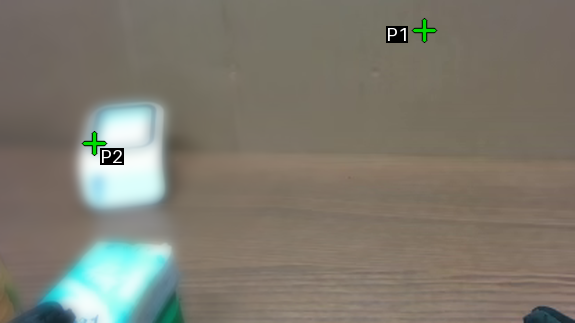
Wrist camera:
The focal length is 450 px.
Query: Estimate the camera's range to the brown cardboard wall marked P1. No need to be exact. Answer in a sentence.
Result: It's roughly 544 millimeters from the lens.
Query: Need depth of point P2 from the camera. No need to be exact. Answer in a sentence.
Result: I'd say 520 millimeters.
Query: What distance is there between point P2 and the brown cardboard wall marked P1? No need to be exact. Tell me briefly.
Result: Looks like 413 millimeters.
